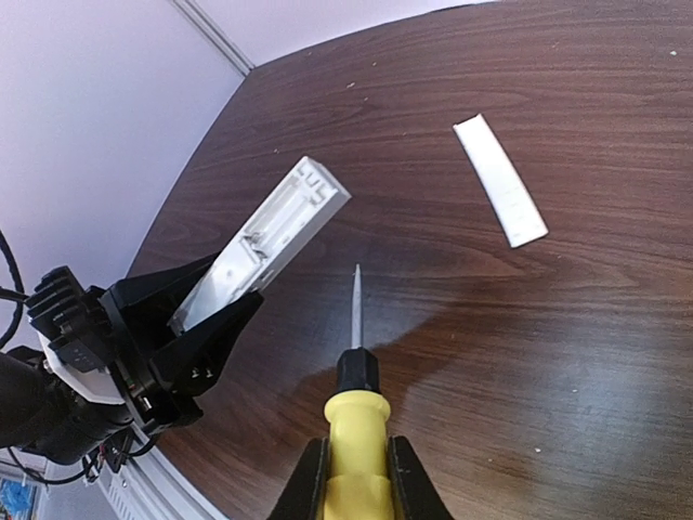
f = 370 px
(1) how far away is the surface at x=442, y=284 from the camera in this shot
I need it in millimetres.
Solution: The distance from the camera to the surface at x=442, y=284 is 270 millimetres.
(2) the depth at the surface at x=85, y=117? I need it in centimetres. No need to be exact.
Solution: The range from the camera to the surface at x=85, y=117 is 51 centimetres.
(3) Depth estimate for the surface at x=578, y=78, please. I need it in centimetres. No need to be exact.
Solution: The surface at x=578, y=78 appears at a camera distance of 29 centimetres.
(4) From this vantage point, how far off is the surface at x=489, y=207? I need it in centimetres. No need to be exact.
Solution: The estimated depth of the surface at x=489, y=207 from the camera is 28 centimetres.
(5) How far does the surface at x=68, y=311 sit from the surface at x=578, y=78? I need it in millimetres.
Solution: As the crow flies, the surface at x=578, y=78 to the surface at x=68, y=311 is 431 millimetres.
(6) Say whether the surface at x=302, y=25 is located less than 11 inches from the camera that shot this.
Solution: No
